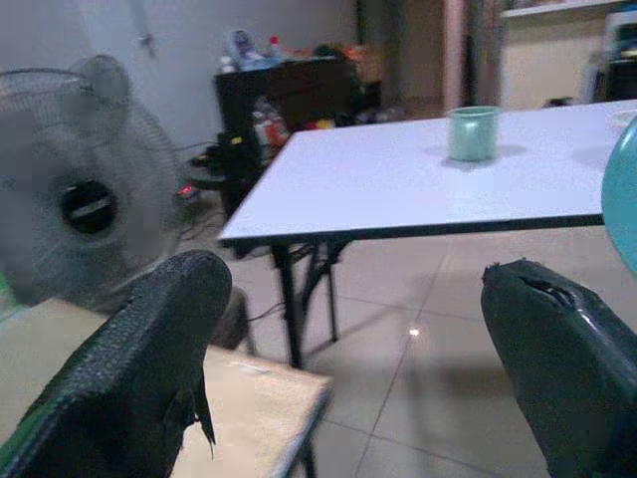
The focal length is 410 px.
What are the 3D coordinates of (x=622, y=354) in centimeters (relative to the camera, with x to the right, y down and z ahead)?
(4.5, 1.7, 6.0)

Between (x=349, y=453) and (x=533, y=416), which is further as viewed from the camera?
(x=349, y=453)

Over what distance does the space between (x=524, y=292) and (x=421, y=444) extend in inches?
36.25

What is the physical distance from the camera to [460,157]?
64.2 cm

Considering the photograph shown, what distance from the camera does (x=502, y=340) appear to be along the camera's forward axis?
0.09m

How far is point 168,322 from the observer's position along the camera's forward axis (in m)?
0.07

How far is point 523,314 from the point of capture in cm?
8.0

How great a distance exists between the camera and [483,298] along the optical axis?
99 mm

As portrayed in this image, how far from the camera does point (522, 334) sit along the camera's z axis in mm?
81

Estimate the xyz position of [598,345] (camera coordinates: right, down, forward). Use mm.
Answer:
(42, 16, 62)

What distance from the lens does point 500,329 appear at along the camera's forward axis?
89 millimetres

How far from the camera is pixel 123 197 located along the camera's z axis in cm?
74.0

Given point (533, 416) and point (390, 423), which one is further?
point (390, 423)

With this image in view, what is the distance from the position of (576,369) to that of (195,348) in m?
0.07

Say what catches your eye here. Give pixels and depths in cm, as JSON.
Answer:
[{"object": "fan", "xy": [85, 203], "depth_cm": 69.4}]

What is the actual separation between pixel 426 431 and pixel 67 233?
824mm

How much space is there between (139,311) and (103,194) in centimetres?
74.6

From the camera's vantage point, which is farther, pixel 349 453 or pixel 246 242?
pixel 349 453
